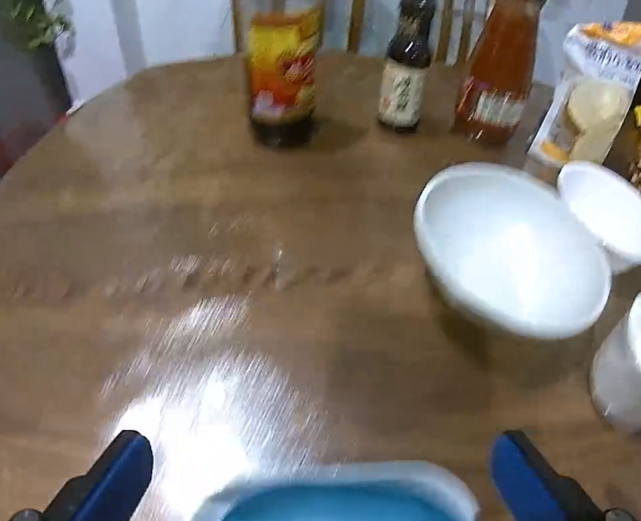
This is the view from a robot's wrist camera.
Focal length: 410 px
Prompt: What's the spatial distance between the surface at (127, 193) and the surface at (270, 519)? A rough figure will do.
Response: 297mm

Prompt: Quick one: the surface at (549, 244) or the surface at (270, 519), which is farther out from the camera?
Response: the surface at (549, 244)

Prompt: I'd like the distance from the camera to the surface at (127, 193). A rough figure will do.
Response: 340mm

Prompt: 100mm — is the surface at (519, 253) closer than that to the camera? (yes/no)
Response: no

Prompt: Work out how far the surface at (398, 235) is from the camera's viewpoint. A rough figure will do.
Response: 312mm

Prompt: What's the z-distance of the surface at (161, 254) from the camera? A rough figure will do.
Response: 294mm

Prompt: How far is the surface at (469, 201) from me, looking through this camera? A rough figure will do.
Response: 288mm

